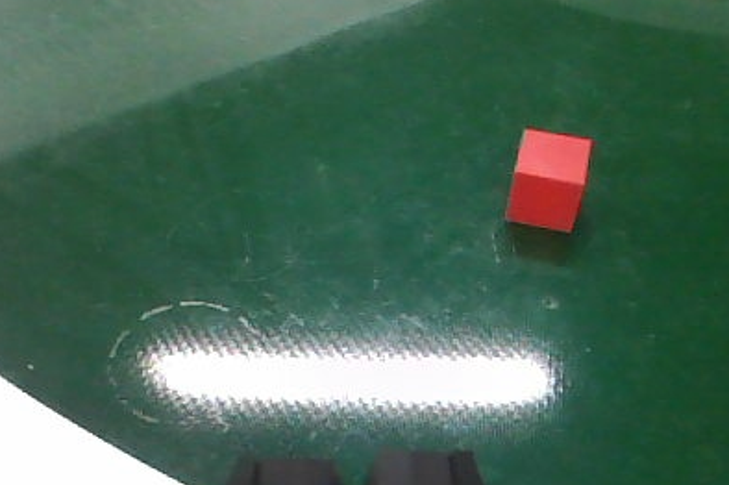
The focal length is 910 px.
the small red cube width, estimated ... 34 mm.
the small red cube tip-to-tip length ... 48 mm.
